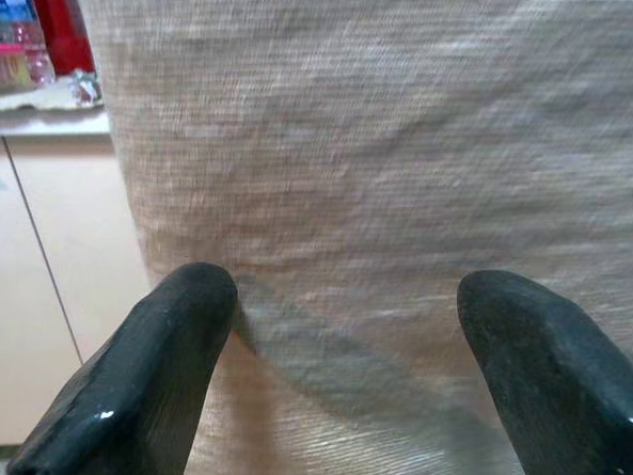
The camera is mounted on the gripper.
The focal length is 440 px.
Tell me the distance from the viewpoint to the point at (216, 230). 3.9 in, roughly.
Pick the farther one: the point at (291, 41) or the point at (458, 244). The more distant is the point at (458, 244).
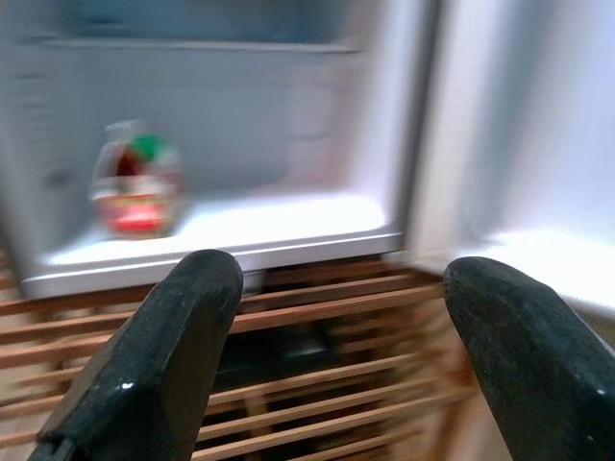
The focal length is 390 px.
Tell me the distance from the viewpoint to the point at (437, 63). 14.1 in, roughly.
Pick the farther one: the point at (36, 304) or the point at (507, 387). The more distant is the point at (36, 304).
